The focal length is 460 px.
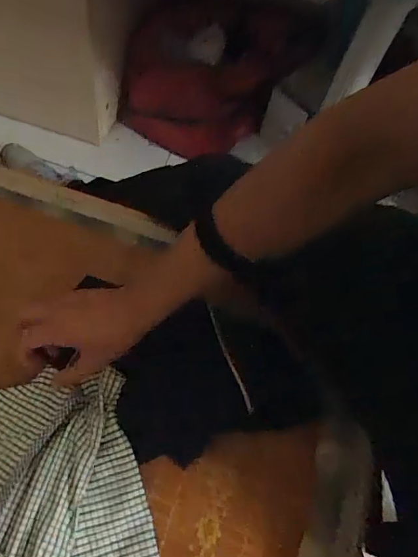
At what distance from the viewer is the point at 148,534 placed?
486mm

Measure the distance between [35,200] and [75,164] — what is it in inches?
20.60

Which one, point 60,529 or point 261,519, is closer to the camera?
point 60,529

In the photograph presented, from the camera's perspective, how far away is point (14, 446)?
1.597 ft

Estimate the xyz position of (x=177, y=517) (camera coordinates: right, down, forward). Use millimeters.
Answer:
(-38, 260, 501)

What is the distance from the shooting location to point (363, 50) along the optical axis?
0.733 meters

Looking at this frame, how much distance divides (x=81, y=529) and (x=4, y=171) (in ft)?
1.770

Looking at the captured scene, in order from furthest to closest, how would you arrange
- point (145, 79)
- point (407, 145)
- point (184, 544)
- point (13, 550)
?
point (145, 79)
point (184, 544)
point (13, 550)
point (407, 145)

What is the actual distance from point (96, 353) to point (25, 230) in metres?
0.252

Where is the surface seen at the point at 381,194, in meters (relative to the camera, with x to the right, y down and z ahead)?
(0.144, -0.073, 0.428)

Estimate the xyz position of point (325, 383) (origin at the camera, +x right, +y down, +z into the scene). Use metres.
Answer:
(0.130, 0.123, 0.570)

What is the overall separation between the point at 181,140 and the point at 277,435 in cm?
79.4

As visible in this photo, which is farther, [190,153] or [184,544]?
[190,153]

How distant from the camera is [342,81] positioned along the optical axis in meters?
0.782

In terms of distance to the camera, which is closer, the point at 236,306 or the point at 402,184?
the point at 402,184

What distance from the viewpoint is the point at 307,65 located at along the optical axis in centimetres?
100.5

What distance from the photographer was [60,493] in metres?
0.479

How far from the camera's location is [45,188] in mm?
698

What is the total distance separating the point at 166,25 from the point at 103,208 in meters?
0.539

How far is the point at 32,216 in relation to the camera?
63.9cm

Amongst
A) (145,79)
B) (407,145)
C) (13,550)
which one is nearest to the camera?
(407,145)

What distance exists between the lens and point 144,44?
1.013 metres

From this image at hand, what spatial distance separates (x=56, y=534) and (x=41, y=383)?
161mm
